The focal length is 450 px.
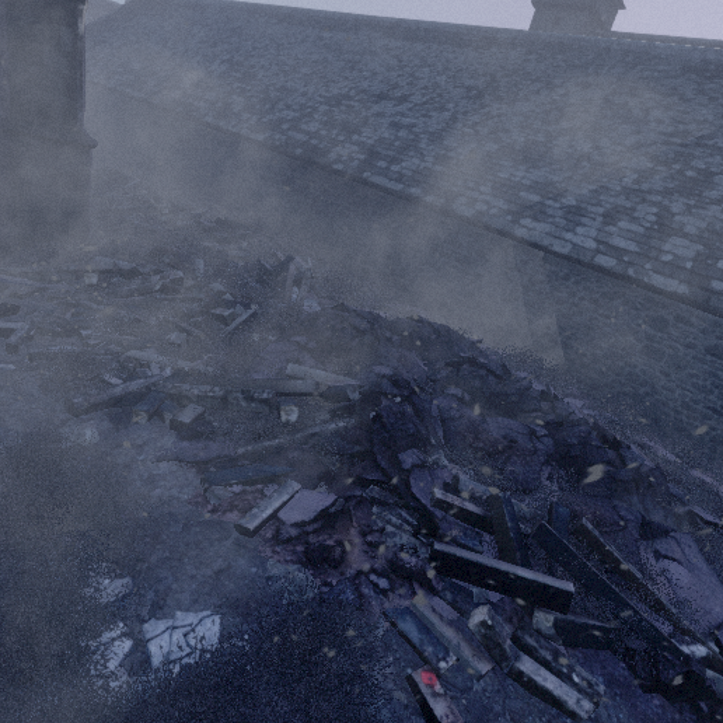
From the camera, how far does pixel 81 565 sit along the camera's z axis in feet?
13.1

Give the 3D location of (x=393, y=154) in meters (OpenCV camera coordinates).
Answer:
(0.99, -6.40, 13.38)

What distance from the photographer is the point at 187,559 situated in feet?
14.4

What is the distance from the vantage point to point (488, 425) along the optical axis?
700 centimetres

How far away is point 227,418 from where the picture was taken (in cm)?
599

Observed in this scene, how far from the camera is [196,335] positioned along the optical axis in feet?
24.3

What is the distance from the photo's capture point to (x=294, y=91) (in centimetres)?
1746

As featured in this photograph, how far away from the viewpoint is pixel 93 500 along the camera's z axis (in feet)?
13.8

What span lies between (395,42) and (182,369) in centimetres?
1790

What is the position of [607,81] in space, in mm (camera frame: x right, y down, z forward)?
(7474, -8496, 12504)

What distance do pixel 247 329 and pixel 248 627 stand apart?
545 centimetres

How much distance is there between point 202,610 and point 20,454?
2.48 metres

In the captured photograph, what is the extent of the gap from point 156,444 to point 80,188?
699cm

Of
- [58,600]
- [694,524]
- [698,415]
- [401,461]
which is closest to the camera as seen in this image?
[58,600]

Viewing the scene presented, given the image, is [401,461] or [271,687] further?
[401,461]

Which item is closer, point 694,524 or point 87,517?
point 87,517

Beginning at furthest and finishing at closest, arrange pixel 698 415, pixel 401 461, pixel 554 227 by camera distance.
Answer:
pixel 554 227, pixel 698 415, pixel 401 461

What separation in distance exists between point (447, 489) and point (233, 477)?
8.11ft

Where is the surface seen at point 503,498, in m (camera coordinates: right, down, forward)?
(1.61, 1.52, 5.04)

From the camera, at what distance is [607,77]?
1262 cm

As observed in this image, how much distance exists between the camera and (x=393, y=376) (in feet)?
24.8

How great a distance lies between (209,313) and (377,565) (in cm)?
538

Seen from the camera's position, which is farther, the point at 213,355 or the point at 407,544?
the point at 213,355
